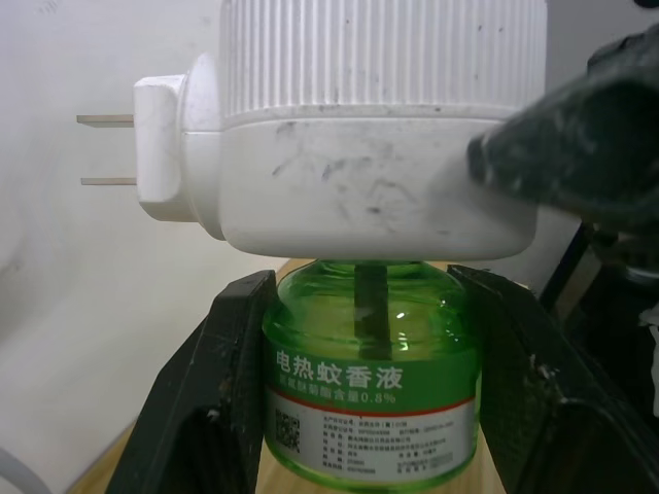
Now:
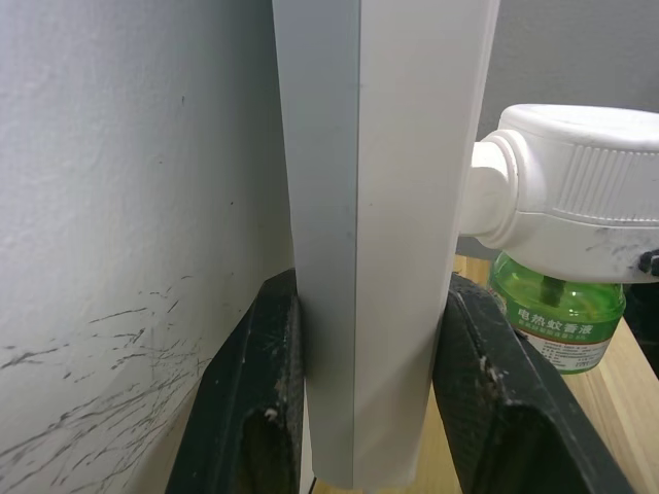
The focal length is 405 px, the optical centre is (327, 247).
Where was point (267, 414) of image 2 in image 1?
on the gripper
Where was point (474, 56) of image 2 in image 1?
out of view
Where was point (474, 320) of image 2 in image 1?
on the gripper
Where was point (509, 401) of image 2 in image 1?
on the gripper
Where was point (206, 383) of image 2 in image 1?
on the gripper
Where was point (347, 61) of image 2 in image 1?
out of view
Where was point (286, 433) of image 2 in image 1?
on the gripper
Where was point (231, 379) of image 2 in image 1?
on the gripper
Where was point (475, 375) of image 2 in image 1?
on the gripper
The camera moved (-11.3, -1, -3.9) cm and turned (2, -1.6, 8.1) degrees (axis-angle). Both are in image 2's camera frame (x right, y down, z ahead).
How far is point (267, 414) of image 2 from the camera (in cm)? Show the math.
In image 1: it moves with the camera, so can't triangulate
Depth: about 5.8 cm
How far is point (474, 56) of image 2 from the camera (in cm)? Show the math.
In image 1: out of view, so can't triangulate
Depth: about 5.8 cm
